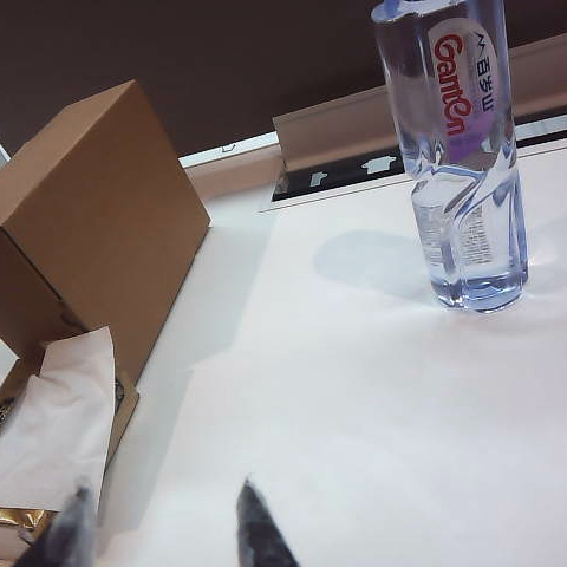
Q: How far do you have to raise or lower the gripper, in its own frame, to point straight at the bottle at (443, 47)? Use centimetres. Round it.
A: 4 up
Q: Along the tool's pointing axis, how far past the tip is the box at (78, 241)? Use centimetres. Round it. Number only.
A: 30
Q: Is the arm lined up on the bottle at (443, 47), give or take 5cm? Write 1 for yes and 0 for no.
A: 0
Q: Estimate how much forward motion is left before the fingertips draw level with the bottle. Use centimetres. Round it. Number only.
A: 22
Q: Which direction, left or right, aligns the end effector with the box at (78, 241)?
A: left
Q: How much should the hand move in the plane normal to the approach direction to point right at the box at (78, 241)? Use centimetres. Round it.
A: 10 left, 10 down
